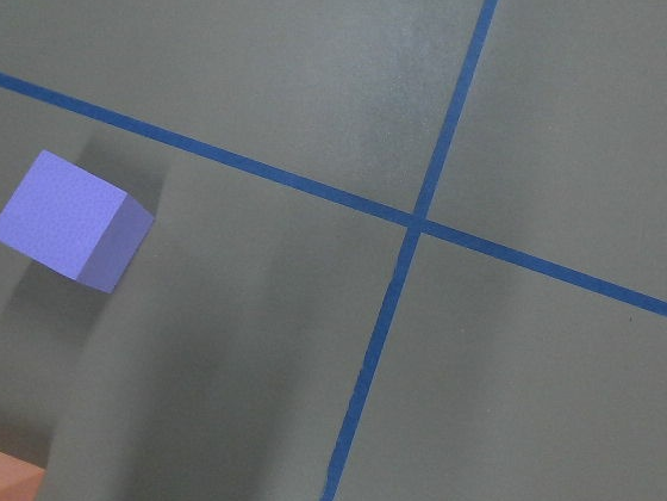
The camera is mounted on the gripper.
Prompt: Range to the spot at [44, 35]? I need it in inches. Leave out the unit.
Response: 16.2

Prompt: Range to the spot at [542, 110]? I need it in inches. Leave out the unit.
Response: 16.5

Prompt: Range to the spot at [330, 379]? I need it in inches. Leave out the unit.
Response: 14.7

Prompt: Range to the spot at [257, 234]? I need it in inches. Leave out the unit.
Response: 15.3

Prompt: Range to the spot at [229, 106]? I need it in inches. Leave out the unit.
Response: 16.0

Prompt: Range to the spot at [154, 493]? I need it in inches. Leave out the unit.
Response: 13.9

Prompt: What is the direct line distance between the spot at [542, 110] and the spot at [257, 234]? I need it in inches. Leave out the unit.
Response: 9.2

